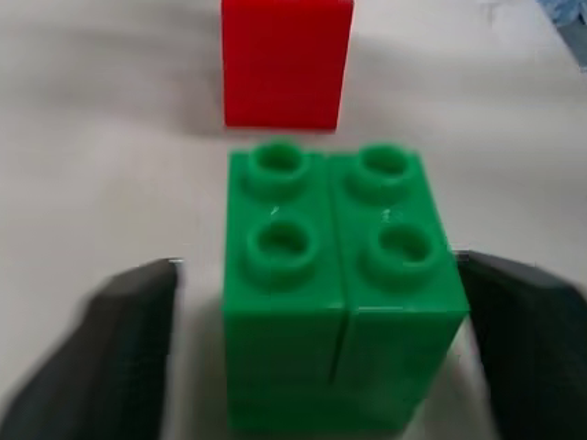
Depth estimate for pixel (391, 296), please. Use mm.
75 millimeters
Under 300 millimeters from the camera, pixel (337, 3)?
Yes
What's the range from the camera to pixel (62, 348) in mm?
74 millimeters
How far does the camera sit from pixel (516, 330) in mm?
83 millimeters
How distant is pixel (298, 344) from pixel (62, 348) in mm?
33 millimeters
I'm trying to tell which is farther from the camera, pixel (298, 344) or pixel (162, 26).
Pixel (162, 26)
